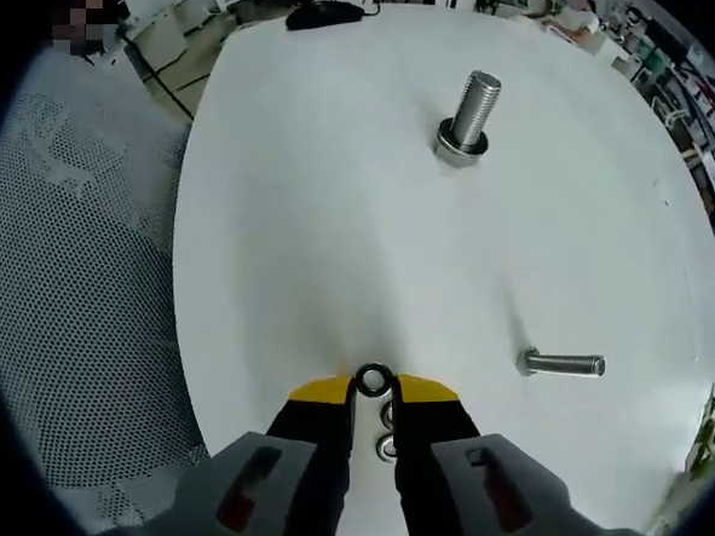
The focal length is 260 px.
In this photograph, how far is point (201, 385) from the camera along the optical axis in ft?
0.41

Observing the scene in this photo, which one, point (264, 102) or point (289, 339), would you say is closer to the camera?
point (289, 339)

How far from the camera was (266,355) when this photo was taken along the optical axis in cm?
13.1

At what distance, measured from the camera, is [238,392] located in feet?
0.41

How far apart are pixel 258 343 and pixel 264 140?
14.7 cm

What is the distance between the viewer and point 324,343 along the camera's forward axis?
13.2cm

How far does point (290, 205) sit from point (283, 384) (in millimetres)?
108

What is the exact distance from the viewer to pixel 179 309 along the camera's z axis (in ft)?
0.46

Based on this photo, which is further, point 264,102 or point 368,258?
point 264,102

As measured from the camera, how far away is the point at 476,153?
0.14 m

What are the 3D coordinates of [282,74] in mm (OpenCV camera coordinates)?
(-80, -198, 199)

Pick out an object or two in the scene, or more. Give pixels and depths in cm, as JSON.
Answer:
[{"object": "upright threaded stud", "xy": [472, 111], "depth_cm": 11.7}, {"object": "white table", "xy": [322, 218], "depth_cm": 15.1}, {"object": "washer", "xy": [374, 379], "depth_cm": 12.6}]

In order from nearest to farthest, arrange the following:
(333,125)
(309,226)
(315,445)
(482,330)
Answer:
(315,445) → (482,330) → (309,226) → (333,125)

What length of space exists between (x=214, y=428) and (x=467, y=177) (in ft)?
0.78

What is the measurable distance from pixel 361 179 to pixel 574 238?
167 mm

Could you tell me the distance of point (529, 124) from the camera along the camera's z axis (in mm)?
173

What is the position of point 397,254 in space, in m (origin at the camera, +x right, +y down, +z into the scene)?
(0.023, -0.008, 0.144)

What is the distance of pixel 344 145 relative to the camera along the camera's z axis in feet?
0.55
